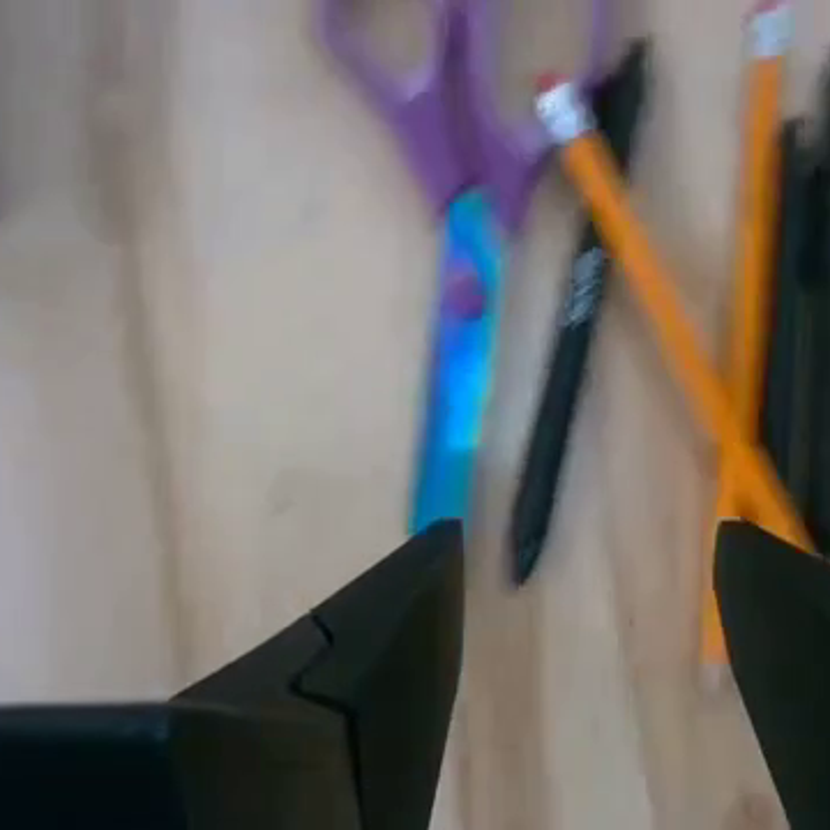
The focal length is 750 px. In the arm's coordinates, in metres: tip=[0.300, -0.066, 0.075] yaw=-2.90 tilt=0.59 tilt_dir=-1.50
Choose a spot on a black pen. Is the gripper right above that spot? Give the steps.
Black pen: pixel (623, 88)
Going straight down, the gripper lands at: (527, 572)
Error right in the image ≈ 0.023 m
Error up in the image ≈ 0.128 m
Image right, in the arm's axes = (cos(yaw), sin(yaw)) = (cos(-2.90), sin(-2.90)) = (-0.971, -0.239)
Image up, in the arm's axes = (-sin(yaw), cos(yaw)) = (0.239, -0.971)
Move = error right * image right + error up * image up = 0.023 * (-0.971, -0.239) + 0.128 * (0.239, -0.971) = (0.008, -0.130) m
New position = tip + move = (0.300, -0.066) + (0.008, -0.130) = (0.308, -0.196) m
Distance to move = sqrt(0.008^2 + (-0.130)^2) = 0.130 m
Lined up (within 0.02 m)? 0.130 >= 0.02, so no
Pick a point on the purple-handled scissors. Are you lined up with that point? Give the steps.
Purple-handled scissors: pixel (476, 153)
Going straight down, the gripper lands at: (527, 572)
Error right in the image ≈ -0.016 m
Error up in the image ≈ 0.109 m
Image right, in the arm's axes = (cos(yaw), sin(yaw)) = (cos(-2.90), sin(-2.90)) = (-0.971, -0.239)
Image up, in the arm's axes = (-sin(yaw), cos(yaw)) = (0.239, -0.971)
Move = error right * image right + error up * image up = -0.016 * (-0.971, -0.239) + 0.109 * (0.239, -0.971) = (0.042, -0.102) m
New position = tip + move = (0.300, -0.066) + (0.042, -0.102) = (0.342, -0.168) m
Distance to move = sqrt(0.042^2 + (-0.102)^2) = 0.110 m
Lined up (within 0.02 m)? 0.110 >= 0.02, so no
